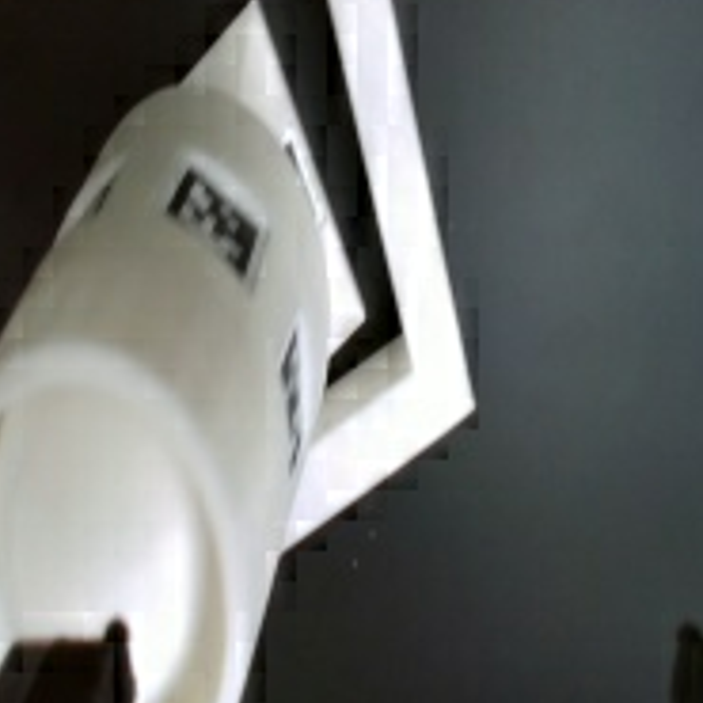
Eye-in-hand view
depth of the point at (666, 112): 26 cm
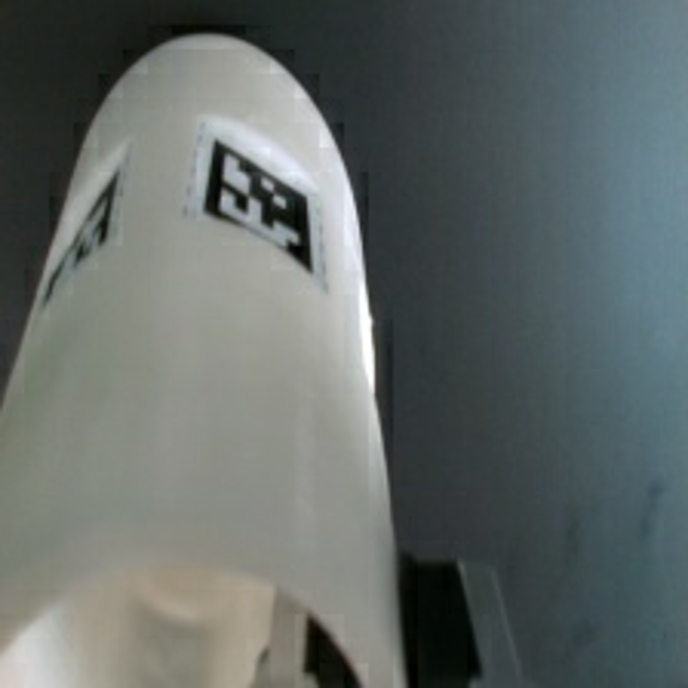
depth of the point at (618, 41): 14 cm
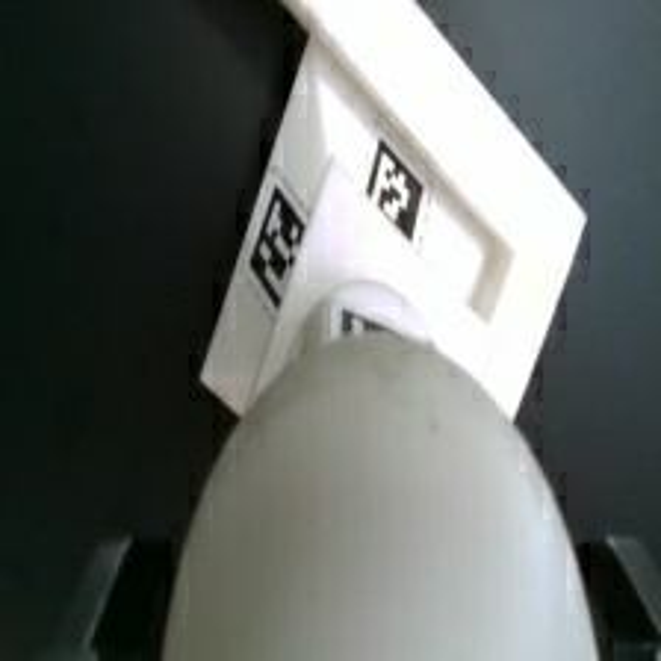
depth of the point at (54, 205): 18 cm
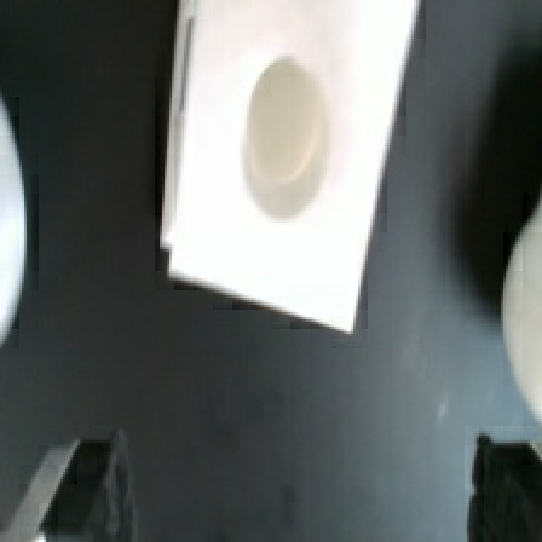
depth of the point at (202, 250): 11 cm
